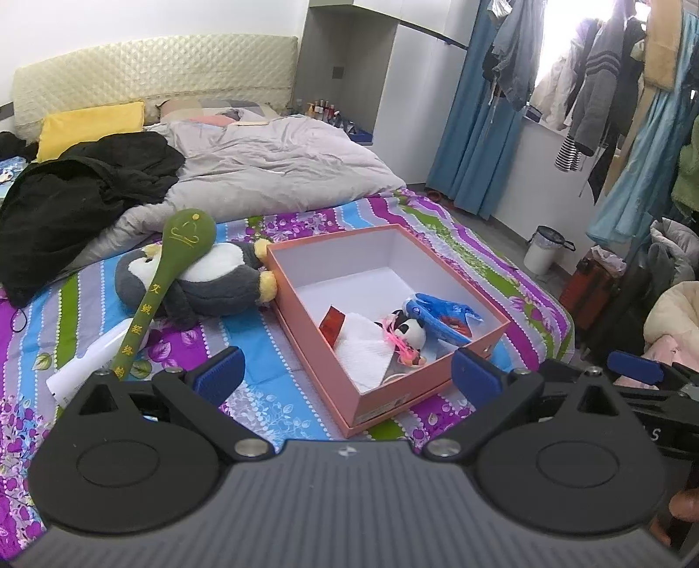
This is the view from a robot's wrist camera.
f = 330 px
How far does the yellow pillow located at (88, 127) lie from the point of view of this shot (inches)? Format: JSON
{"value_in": 45.4}

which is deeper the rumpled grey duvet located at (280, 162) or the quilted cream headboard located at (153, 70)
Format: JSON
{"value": "quilted cream headboard"}

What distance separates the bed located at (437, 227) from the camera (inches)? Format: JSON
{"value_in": 38.8}

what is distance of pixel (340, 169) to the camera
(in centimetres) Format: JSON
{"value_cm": 111.7}

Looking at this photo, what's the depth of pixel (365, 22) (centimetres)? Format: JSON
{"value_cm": 172.1}

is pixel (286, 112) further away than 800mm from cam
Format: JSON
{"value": true}

